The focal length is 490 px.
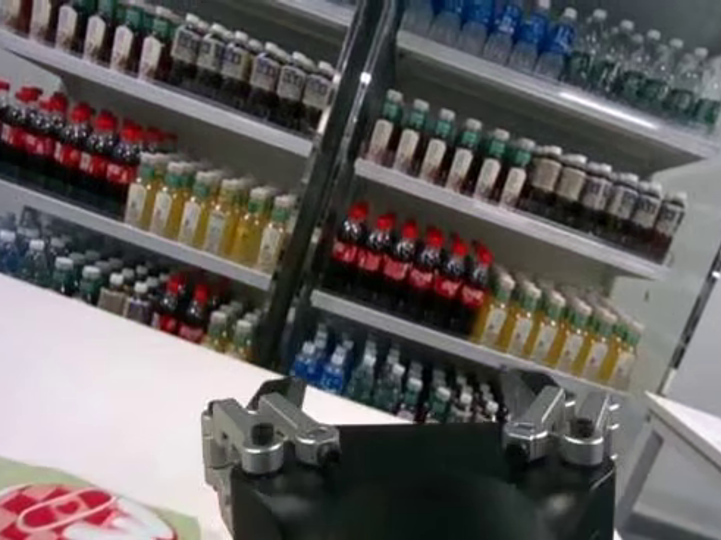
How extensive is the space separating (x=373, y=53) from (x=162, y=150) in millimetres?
703

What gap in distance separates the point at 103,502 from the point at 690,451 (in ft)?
3.454

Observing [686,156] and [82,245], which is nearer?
[686,156]

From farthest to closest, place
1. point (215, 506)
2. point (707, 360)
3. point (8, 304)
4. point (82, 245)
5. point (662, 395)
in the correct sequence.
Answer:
point (707, 360), point (82, 245), point (662, 395), point (8, 304), point (215, 506)

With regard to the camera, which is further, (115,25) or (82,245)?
(82,245)

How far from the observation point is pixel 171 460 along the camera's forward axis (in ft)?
1.210

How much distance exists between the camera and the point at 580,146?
1.414 m

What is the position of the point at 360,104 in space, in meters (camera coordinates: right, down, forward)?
(0.002, -0.374, 1.111)

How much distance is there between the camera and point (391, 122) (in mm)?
1252

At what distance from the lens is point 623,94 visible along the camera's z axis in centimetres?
122.1

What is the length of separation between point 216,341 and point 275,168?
582 millimetres

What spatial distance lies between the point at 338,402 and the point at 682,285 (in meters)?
1.059

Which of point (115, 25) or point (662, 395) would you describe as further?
point (115, 25)

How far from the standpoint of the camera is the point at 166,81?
1297 millimetres

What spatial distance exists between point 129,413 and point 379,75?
99.9 centimetres

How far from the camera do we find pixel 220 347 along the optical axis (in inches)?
52.23

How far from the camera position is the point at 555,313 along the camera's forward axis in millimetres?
1244

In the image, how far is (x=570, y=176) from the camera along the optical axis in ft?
4.006

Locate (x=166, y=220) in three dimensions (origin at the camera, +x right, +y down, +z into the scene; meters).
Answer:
(-0.499, -0.127, 1.297)

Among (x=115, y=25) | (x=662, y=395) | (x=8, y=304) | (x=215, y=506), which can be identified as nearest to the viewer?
(x=215, y=506)

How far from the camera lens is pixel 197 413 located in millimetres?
438

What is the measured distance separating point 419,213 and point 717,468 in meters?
1.001

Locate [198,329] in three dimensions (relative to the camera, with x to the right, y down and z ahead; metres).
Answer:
(-0.426, 0.158, 1.321)
